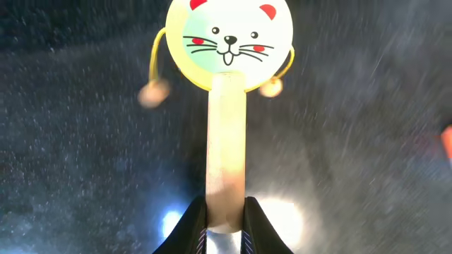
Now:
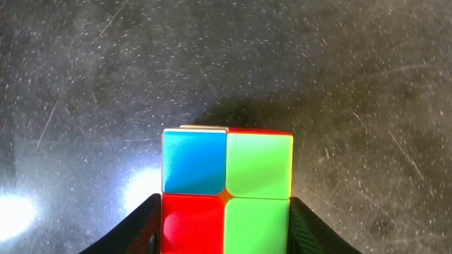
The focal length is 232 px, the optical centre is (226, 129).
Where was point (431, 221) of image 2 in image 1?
out of view
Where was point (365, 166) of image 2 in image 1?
out of view
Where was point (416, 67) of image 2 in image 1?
out of view
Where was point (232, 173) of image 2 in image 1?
out of view
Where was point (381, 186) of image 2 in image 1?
out of view
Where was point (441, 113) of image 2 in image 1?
out of view
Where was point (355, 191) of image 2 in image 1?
out of view
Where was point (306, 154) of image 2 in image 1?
out of view
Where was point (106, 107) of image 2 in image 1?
[396, 103]
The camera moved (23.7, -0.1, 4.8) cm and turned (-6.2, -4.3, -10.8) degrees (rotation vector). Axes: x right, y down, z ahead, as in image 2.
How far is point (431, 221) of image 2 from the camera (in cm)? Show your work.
Same point in image 1: out of view, so can't triangulate
Estimated depth ≈ 13.1 cm
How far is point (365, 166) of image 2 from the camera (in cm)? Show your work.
Same point in image 1: out of view, so can't triangulate
Estimated depth ≈ 13.1 cm
